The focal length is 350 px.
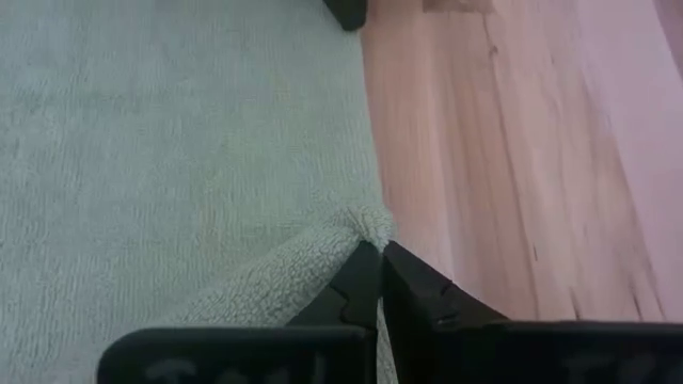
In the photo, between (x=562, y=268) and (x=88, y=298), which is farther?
(x=562, y=268)

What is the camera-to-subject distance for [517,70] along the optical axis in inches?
6.86

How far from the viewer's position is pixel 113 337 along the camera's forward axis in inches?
4.76

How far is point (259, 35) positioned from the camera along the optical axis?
17.0 cm

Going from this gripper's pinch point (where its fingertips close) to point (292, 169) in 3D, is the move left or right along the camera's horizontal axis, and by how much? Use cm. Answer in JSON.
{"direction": "left", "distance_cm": 3.2}

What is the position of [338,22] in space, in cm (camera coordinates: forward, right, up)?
(17.7, -0.2, 8.8)

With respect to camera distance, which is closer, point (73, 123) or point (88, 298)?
point (88, 298)

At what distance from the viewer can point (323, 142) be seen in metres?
0.156

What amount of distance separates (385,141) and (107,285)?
126 millimetres

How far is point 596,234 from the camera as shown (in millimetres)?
151

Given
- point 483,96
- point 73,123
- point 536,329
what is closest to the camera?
point 536,329

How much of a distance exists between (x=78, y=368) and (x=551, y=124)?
8.62 inches

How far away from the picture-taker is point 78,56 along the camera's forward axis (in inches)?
6.11

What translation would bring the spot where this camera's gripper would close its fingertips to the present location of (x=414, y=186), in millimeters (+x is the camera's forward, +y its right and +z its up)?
(44, 21, 22)

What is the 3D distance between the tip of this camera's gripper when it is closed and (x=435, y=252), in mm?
47

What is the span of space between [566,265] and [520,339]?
0.135 m

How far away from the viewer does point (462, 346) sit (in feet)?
0.159

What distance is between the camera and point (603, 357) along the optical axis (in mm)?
34

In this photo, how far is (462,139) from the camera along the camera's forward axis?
162 mm

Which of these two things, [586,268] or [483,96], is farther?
[483,96]

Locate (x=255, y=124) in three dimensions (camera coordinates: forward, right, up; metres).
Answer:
(0.156, -0.039, 0.031)

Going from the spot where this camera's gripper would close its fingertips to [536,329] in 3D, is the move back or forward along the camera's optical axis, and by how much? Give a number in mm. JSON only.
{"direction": "back", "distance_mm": 74}

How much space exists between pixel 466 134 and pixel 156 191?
0.458 ft

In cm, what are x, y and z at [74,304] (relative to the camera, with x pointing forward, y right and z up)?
(12.3, -9.7, -4.0)

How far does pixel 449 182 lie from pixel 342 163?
1.94 inches

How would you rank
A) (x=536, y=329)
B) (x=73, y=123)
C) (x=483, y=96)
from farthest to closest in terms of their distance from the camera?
(x=483, y=96), (x=73, y=123), (x=536, y=329)

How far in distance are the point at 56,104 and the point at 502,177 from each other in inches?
7.83
